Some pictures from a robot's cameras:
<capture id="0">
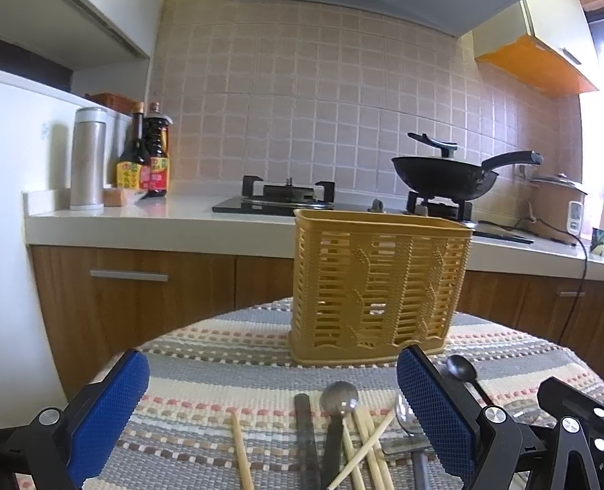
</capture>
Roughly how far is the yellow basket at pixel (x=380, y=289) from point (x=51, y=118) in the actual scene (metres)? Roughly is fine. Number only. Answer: 0.65
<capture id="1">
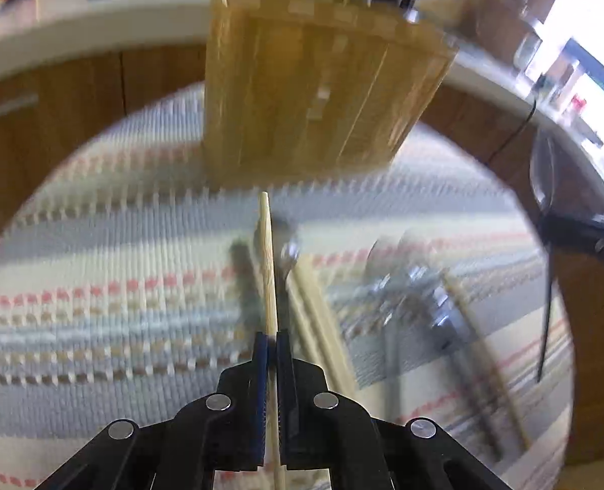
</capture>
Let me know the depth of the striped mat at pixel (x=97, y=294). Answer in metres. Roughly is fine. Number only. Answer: 0.17
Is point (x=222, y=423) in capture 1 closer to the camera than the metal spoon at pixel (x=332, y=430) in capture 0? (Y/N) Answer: Y
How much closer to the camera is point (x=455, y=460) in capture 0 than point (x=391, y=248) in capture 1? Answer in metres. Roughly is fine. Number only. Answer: 0.19
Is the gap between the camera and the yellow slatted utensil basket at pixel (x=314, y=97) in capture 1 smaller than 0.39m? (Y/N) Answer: Y
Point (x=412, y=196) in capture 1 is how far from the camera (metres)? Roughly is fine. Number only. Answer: 0.30
